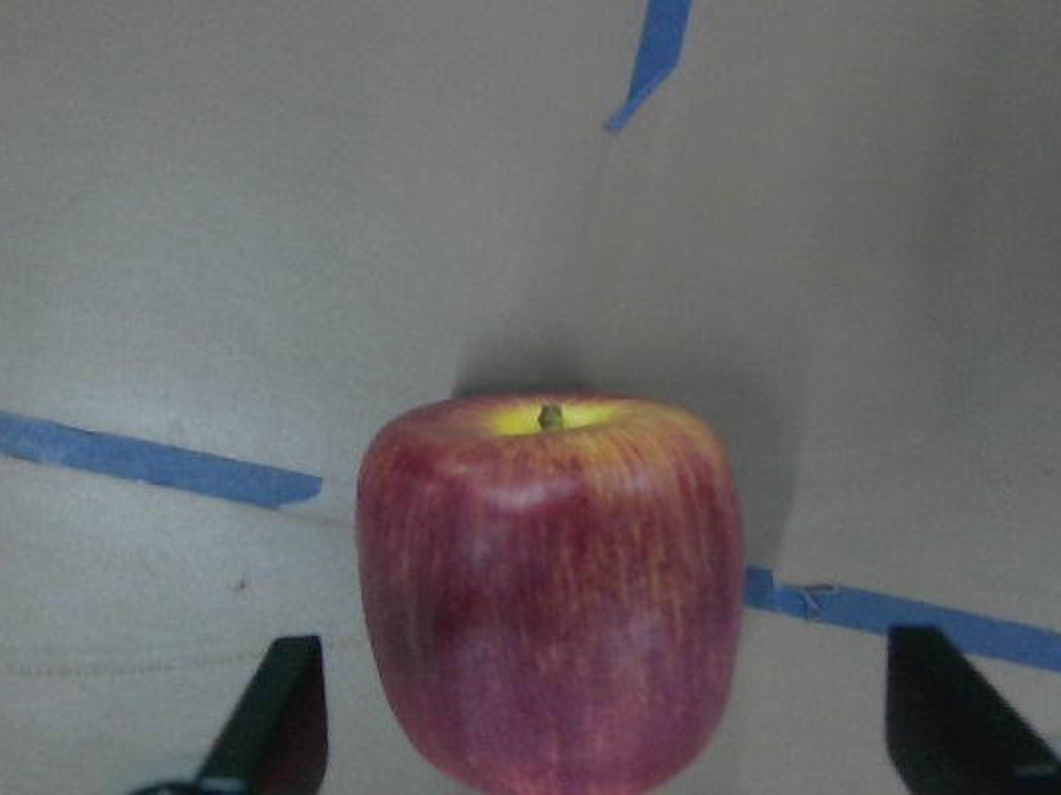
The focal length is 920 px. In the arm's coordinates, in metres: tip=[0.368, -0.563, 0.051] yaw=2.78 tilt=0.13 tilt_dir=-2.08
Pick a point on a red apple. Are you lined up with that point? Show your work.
Red apple: pixel (551, 565)
Going straight down, the gripper lands at: (598, 650)
Error right in the image ~ -0.008 m
Error up in the image ~ 0.019 m
Image right, in the arm's axes = (cos(yaw), sin(yaw)) = (cos(2.78), sin(2.78)) = (-0.935, 0.354)
Image up, in the arm's axes = (-sin(yaw), cos(yaw)) = (-0.354, -0.935)
Move = error right * image right + error up * image up = -0.008 * (-0.935, 0.354) + 0.019 * (-0.354, -0.935) = (0.001, -0.021) m
New position = tip + move = (0.368, -0.563) + (0.001, -0.021) = (0.369, -0.584) m
Length of the move = sqrt(0.001**2 + (-0.021)**2) = 0.021 m
Lined up (within 0.02 m)? 0.021 >= 0.02, so no
